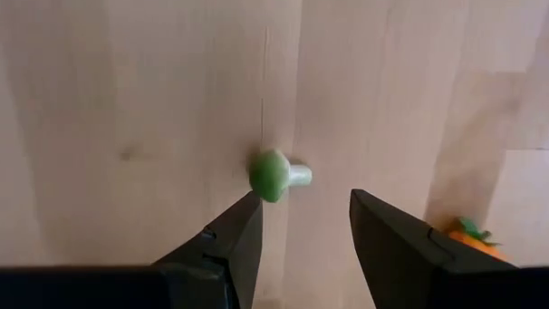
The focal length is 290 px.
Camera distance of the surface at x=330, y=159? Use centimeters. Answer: ~18.1 cm
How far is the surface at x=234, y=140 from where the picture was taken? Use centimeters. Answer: ~17.0 cm
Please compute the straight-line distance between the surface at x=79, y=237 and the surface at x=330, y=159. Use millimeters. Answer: ~159 mm
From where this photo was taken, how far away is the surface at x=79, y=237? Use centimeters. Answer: ~17.5 cm
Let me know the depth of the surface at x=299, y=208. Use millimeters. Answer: ~188 mm
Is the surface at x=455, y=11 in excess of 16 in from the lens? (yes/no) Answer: No
